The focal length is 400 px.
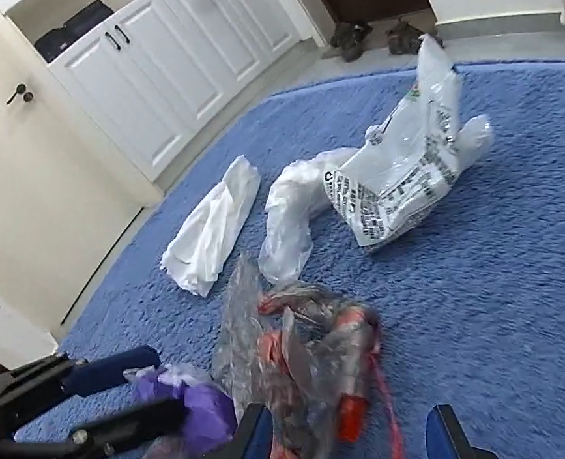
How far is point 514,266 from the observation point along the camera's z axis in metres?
0.137

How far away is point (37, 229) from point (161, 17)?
123.4 centimetres

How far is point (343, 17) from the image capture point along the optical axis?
2474mm

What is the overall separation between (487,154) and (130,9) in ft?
7.053

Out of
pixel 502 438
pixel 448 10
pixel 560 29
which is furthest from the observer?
pixel 448 10

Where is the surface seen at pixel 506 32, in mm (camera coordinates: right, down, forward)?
(877, -890, 1365)

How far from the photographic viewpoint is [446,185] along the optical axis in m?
0.166

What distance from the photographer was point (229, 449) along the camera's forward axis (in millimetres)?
84

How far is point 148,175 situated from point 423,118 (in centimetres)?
196.9

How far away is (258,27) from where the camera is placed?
91.86 inches

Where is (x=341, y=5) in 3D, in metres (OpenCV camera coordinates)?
(0.324, -1.537, 2.402)

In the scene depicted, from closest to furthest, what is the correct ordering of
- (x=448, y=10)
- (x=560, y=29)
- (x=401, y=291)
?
(x=401, y=291) < (x=560, y=29) < (x=448, y=10)

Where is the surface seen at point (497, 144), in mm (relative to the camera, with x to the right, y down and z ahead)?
(113, -51, 193)

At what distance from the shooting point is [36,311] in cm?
171.6

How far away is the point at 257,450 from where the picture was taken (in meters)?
0.089

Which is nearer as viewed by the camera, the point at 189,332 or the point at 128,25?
the point at 189,332

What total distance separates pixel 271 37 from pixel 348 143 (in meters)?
2.457

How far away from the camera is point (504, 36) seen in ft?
4.456

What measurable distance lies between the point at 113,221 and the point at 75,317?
52.8cm

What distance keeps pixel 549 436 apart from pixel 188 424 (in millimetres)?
142

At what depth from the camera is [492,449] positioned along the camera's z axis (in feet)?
0.313

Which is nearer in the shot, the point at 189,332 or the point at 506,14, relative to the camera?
the point at 189,332

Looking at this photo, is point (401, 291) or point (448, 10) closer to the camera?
point (401, 291)
